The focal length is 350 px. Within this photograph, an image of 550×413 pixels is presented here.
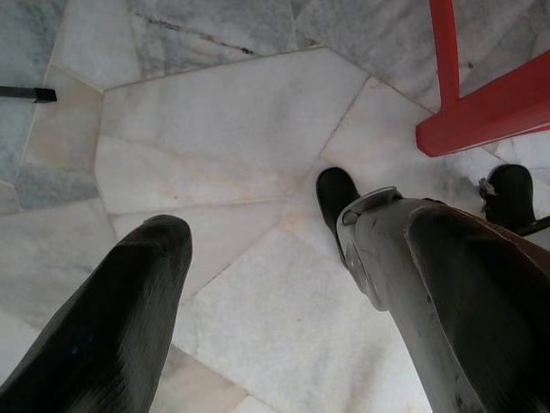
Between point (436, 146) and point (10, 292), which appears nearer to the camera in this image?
point (436, 146)

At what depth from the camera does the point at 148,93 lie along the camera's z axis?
2.046 feet

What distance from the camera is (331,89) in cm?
60.1

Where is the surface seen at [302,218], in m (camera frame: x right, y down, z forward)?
(0.046, 0.017, 0.632)

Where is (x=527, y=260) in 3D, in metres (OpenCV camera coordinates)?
(0.048, 0.010, 0.067)

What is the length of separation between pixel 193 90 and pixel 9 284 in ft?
1.77

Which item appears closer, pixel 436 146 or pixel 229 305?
pixel 436 146

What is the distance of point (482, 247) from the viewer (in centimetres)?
7.2

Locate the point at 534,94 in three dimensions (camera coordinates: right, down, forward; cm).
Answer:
(24.7, -11.1, 33.2)

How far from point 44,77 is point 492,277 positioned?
2.564 ft

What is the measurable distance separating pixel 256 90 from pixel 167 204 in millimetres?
264

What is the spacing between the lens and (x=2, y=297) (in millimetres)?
705

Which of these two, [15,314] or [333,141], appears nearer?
[333,141]

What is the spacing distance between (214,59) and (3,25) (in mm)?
395

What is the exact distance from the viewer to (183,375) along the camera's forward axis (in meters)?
0.69

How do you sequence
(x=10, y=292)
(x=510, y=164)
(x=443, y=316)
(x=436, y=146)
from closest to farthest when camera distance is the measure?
(x=443, y=316), (x=436, y=146), (x=510, y=164), (x=10, y=292)

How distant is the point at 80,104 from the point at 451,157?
675mm

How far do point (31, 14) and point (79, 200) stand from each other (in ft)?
1.12

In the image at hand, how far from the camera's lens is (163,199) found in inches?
25.47

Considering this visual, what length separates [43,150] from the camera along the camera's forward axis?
0.65m

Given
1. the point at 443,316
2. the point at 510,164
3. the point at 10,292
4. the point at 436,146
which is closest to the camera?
the point at 443,316

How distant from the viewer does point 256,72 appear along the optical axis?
23.84 inches

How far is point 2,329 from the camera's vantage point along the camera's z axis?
2.349 ft
